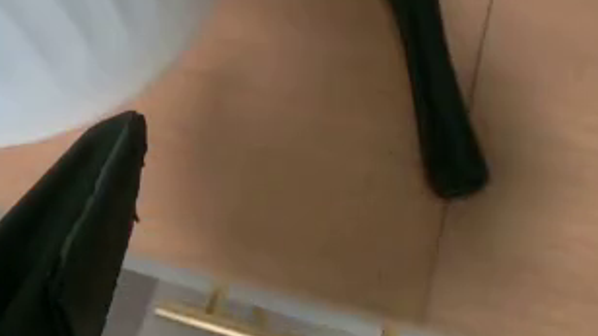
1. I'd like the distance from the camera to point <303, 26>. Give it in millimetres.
Its depth is about 250 millimetres.
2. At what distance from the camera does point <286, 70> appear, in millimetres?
Approximately 243 millimetres.
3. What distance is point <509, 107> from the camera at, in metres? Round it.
Somewhere near 0.23 metres.
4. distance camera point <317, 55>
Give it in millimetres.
Point <317, 55> sits about 245 millimetres away.
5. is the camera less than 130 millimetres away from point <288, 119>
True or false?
false
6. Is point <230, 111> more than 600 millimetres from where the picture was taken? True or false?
false
